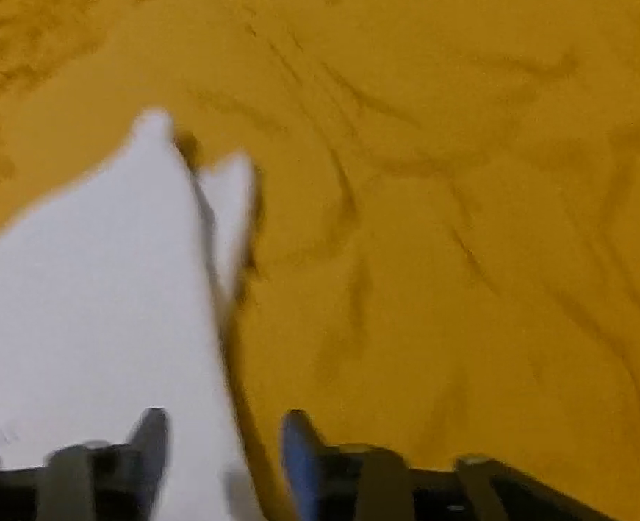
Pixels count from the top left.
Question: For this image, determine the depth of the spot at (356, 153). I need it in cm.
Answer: 29.5 centimetres

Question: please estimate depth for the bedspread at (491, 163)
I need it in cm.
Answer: 25.1 centimetres

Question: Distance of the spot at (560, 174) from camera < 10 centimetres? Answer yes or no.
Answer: No

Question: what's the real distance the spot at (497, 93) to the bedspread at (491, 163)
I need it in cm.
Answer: 5.5 centimetres

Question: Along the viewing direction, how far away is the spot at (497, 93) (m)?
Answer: 0.280 metres

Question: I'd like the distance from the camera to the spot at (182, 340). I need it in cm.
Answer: 22.8 centimetres

